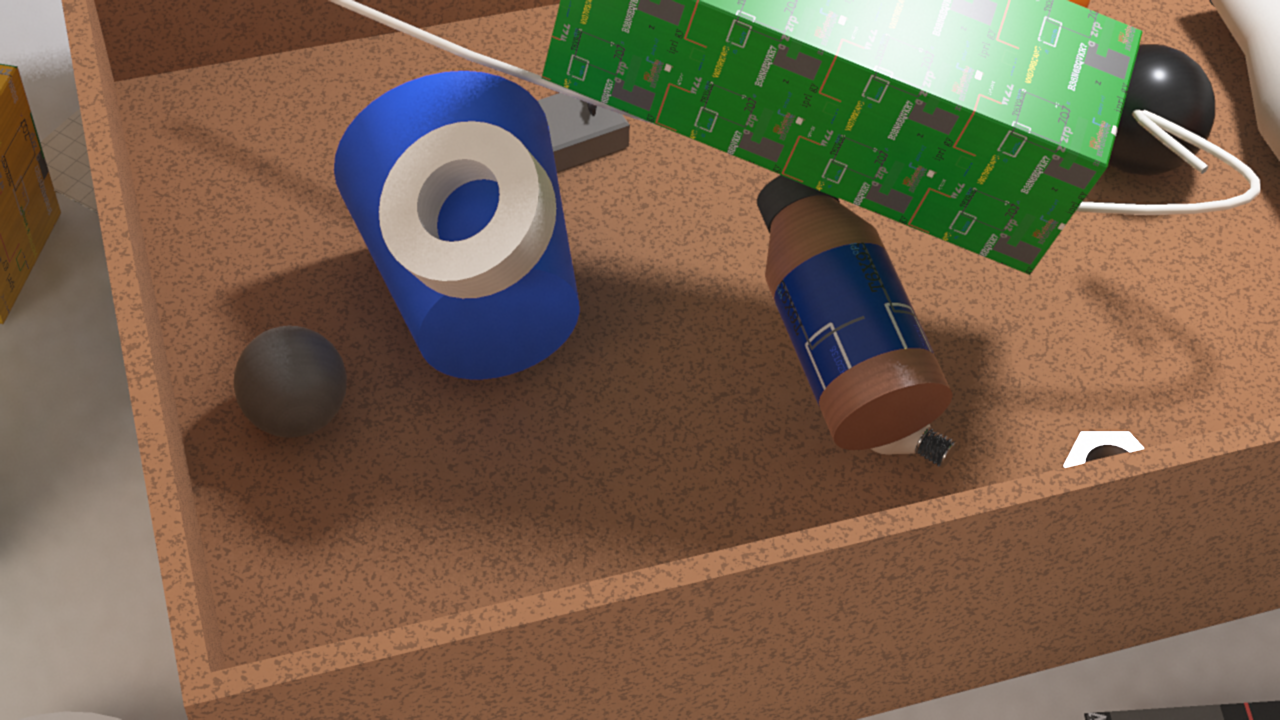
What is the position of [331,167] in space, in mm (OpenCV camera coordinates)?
(-134, -84, 839)

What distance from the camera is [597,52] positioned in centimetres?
69.8

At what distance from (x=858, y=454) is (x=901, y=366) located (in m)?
0.070

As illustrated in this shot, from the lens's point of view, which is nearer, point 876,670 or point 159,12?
point 876,670

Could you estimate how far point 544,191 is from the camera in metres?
0.690

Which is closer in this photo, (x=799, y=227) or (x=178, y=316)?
(x=799, y=227)

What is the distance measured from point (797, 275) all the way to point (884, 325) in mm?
40

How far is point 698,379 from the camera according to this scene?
772mm

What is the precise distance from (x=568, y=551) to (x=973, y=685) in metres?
0.156

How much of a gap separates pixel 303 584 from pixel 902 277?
281 mm

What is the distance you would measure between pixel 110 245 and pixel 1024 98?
1.039 feet

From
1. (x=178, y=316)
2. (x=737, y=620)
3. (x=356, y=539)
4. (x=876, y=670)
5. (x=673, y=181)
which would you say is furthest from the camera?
(x=673, y=181)

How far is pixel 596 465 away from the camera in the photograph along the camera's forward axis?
74.4 cm

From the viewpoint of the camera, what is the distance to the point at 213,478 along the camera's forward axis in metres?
0.735

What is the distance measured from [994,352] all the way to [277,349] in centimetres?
28.8

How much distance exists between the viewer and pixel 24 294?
0.793 meters

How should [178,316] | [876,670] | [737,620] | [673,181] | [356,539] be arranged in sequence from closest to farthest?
[737,620] → [876,670] → [356,539] → [178,316] → [673,181]

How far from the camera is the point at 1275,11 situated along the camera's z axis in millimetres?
854

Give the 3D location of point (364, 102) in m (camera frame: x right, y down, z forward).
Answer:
(-0.124, -0.116, 0.865)

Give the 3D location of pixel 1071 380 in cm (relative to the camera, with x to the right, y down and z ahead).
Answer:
(17.4, 0.8, 77.7)

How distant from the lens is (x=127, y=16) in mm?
843

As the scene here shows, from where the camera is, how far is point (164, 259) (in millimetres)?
803

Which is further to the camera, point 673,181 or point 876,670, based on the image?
point 673,181
